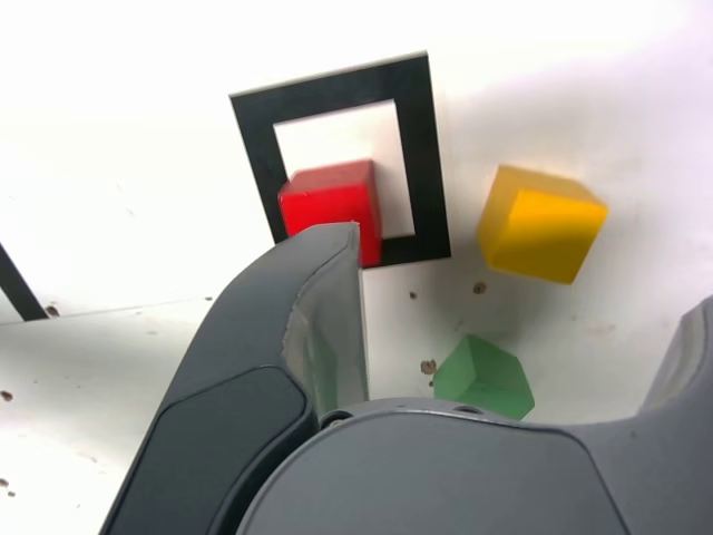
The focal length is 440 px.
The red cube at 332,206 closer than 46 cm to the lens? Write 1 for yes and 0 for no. 1
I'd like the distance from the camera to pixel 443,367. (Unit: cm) 27.7 cm
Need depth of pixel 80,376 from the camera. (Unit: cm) 31.5 cm
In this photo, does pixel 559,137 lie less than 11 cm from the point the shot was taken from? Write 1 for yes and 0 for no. 0
